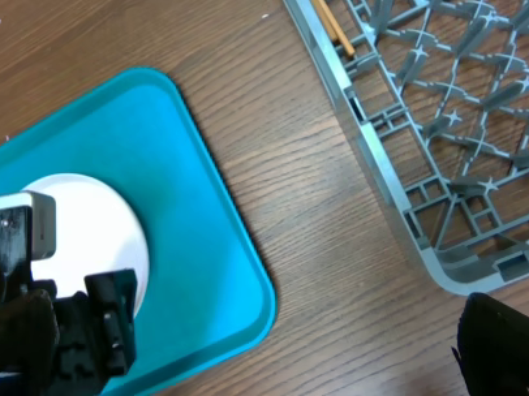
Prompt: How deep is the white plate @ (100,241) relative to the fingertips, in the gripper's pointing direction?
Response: Close to 0.297 meters.

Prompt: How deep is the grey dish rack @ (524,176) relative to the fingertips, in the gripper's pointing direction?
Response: Close to 0.254 meters.

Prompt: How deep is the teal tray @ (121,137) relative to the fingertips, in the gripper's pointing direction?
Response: Close to 0.348 meters.

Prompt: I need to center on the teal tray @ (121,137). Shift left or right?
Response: For the teal tray @ (121,137), it's left.

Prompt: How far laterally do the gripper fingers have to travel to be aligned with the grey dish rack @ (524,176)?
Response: From here, 0.231 meters right.

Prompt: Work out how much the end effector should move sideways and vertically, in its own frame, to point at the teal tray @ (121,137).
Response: Go 0.145 meters left and 0.094 meters down.

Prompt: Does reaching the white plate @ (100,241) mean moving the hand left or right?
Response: From what I can see, left.

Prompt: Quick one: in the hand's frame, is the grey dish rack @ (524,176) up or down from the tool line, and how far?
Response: Move 0.093 meters down.

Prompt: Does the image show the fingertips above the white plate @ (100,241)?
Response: No.

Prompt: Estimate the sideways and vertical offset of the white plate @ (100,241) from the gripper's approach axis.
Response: Shift 0.166 meters left and 0.193 meters down.

